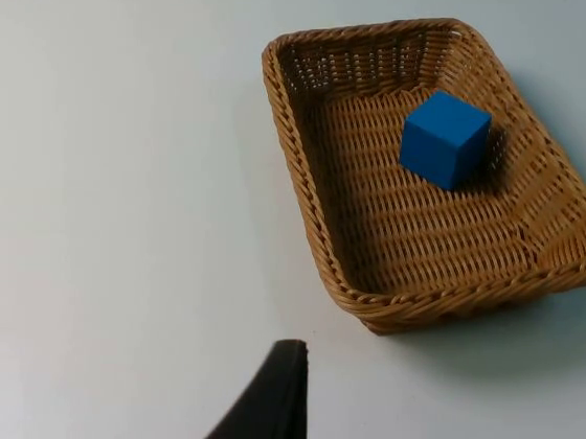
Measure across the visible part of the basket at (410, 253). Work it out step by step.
Physical size ≈ 19.8 cm
Edges: (297, 197), (545, 130)
Apparent size = √((545 - 297)² + (197 - 130)²) = 257 px
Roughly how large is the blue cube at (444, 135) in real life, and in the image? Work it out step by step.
Physical size ≈ 6.8 cm
Edges: (424, 178), (461, 101)
Apparent size = √((461 - 424)² + (178 - 101)²) = 85 px
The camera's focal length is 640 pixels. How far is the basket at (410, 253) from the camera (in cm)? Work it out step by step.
Depth = focal length · physical size / apparent size = 640 · 19.8 / 257 = 49.3 cm
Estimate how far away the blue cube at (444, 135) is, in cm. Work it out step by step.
Depth = focal length · physical size / apparent size = 640 · 6.8 / 85 = 51.2 cm
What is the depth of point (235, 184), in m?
0.538
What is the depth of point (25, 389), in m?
0.414
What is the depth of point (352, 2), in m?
0.732
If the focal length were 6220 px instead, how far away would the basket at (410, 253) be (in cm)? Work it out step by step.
Depth = focal length · physical size / apparent size = 6220 · 19.8 / 257 = 479.2 cm
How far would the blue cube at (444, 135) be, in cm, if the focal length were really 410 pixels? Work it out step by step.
Depth = focal length · physical size / apparent size = 410 · 6.8 / 85 = 32.8 cm
